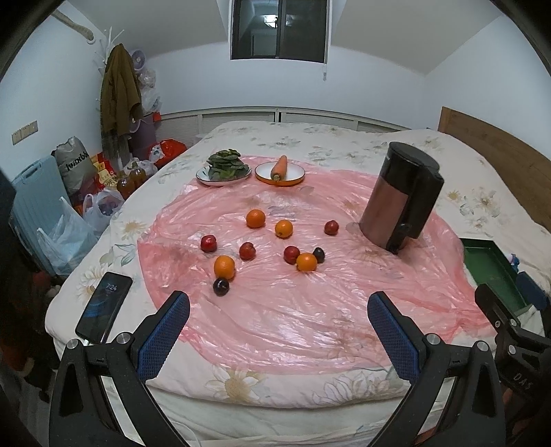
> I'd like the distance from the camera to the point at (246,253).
Looks like 16.1 inches.
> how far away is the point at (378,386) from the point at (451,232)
Somewhere around 17.4 inches.
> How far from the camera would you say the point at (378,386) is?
Its depth is about 8.2 inches.
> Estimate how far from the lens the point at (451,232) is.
Estimated at 16.5 inches.
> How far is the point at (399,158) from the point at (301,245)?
Approximately 11.0 inches.
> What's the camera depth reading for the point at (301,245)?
Roughly 17.5 inches from the viewpoint.
